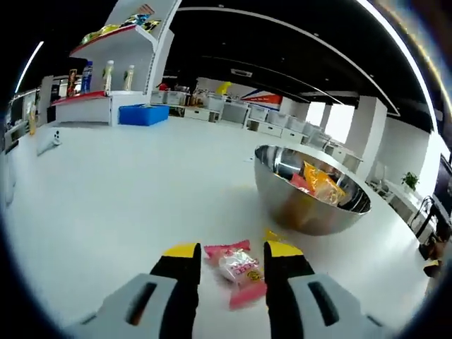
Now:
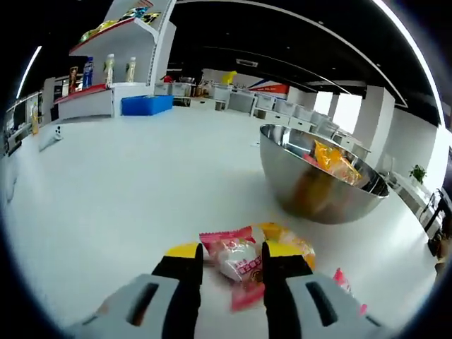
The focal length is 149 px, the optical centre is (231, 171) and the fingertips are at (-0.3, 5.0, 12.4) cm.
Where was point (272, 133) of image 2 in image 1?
[265, 154]
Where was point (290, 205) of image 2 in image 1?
[281, 220]
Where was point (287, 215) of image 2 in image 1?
[279, 227]
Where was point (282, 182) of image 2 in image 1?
[274, 201]
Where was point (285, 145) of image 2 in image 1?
[277, 166]
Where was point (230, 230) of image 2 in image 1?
[227, 243]
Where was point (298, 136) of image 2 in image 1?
[289, 156]
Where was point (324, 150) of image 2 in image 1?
[312, 171]
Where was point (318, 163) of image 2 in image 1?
[306, 182]
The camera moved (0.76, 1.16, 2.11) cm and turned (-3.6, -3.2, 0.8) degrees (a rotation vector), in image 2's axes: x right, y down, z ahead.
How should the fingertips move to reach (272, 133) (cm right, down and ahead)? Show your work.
In image 1: (265, 154)
Lens distortion: too large to triangulate
Depth ≈ 20.9 cm
Right of the camera ≈ 6.0 cm
Down from the camera ≈ -5.7 cm
From the fingertips = (right, down, depth) − fingertips = (6.0, -5.7, 20.9) − (-0.3, 5.0, 12.4) = (6.3, -10.7, 8.5) cm
Between the fingers? no
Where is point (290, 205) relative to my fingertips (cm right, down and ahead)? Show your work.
In image 1: (281, 220)
Lens distortion: small
Corrected for the turn = (281, 220) rotated by (3.6, 3.2, -0.8) degrees = (290, 210)
Parallax in y = 210 − 205 = 5 px, too small to triangulate
Depth ≈ 15.1 cm
Right of the camera ≈ 6.5 cm
Down from the camera ≈ 3.7 cm
From the fingertips = (right, down, depth) − fingertips = (6.5, 3.7, 15.1) − (-0.3, 5.0, 12.4) = (6.8, -1.3, 2.7) cm
Between the fingers? no
